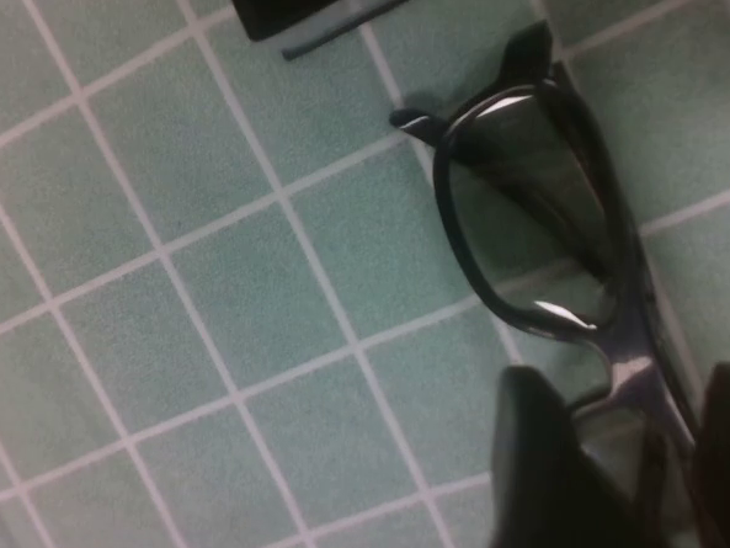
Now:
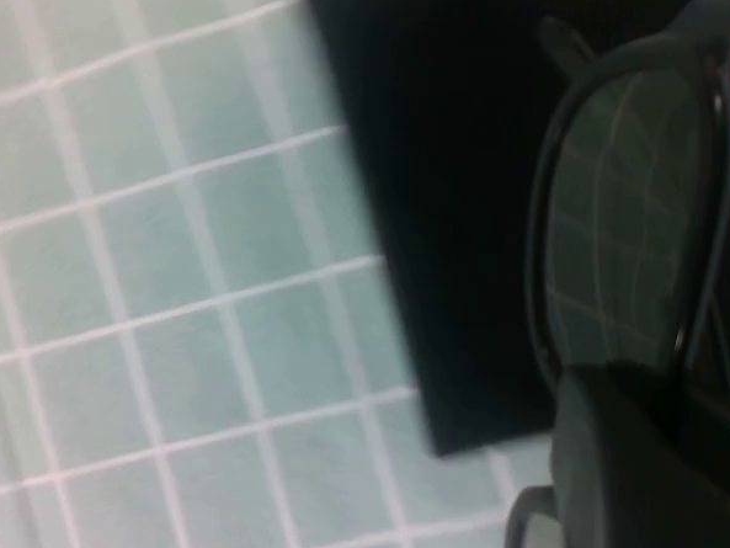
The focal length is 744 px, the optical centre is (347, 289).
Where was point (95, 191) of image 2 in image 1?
out of view
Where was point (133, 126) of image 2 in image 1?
out of view
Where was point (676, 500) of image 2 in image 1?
on the gripper
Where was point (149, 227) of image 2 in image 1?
out of view
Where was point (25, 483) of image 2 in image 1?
out of view
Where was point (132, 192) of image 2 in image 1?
out of view
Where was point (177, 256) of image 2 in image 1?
out of view
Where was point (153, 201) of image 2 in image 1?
out of view
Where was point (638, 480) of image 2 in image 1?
on the gripper
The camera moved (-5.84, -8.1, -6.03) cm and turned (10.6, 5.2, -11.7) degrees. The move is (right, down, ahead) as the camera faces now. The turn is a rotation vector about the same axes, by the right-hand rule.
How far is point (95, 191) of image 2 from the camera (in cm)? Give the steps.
In image 1: out of view, so can't triangulate
Depth by eye ≈ 31.8 cm
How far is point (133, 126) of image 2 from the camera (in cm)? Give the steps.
In image 1: out of view, so can't triangulate
Depth by eye ≈ 31.7 cm
